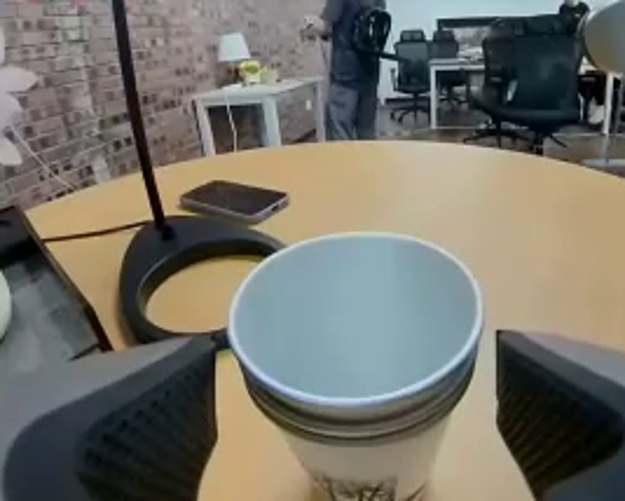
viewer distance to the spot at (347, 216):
39 cm
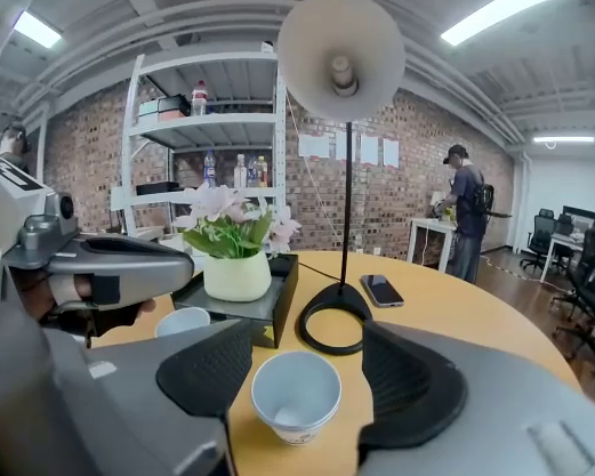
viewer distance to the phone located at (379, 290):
40 cm
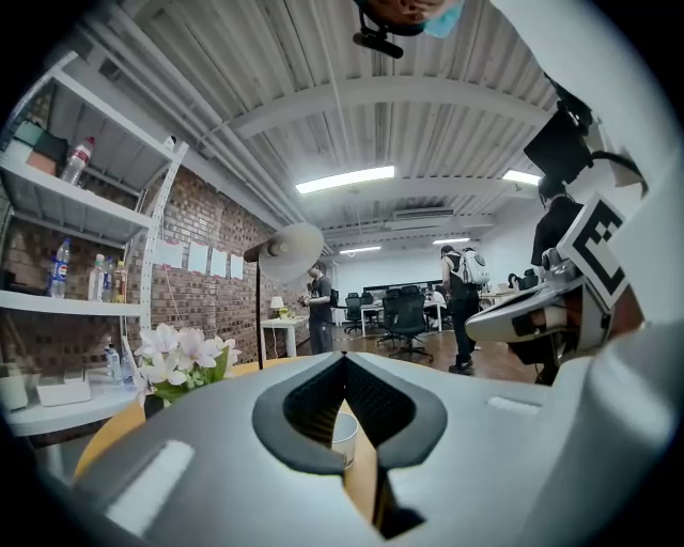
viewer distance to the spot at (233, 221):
177 cm
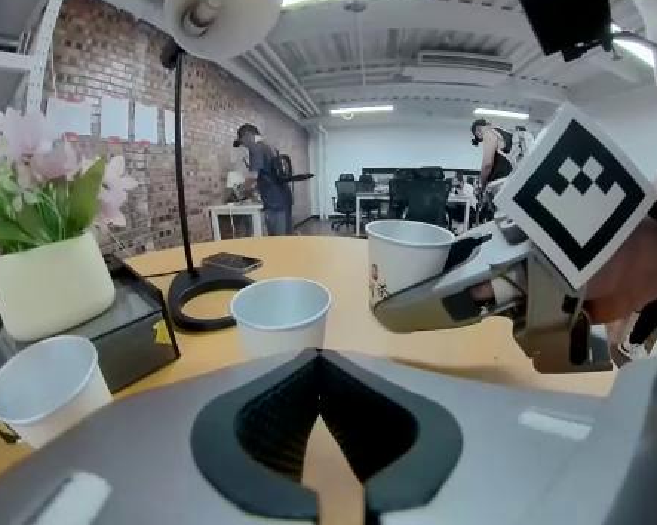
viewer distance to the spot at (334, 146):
454 cm
